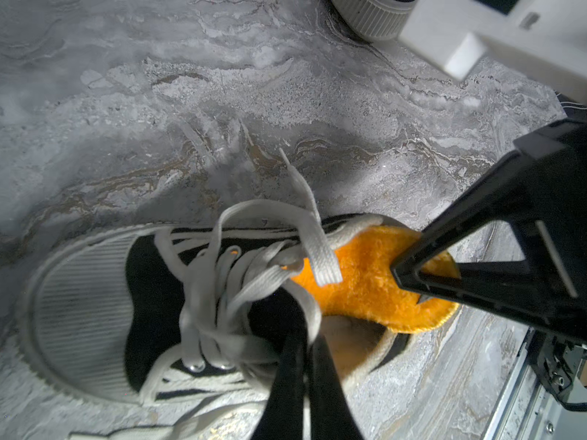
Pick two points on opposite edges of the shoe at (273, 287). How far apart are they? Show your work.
Real size ≈ 20.8 cm
Opposite edges: (48, 382), (412, 230)
Size in pixels = √((412 − 48)² + (382 − 230)²) = 394 px
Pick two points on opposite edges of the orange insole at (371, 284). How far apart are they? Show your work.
Real size ≈ 5.2 cm
Opposite edges: (350, 241), (395, 331)
Size in pixels = √((395 − 350)² + (331 − 241)²) = 101 px
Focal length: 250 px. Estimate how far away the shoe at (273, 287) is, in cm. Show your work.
Depth = focal length × real size ÷ size in pixels = 250 × 20.8 ÷ 394 = 13.2 cm
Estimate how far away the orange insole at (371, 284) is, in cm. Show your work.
Depth = focal length × real size ÷ size in pixels = 250 × 5.2 ÷ 101 = 12.9 cm
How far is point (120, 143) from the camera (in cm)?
16.2
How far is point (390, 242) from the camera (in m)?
0.136
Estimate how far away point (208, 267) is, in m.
0.125
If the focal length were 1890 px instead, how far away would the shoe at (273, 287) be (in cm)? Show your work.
Depth = focal length × real size ÷ size in pixels = 1890 × 20.8 ÷ 394 = 99.8 cm
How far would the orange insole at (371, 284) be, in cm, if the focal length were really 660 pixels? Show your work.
Depth = focal length × real size ÷ size in pixels = 660 × 5.2 ÷ 101 = 34.0 cm
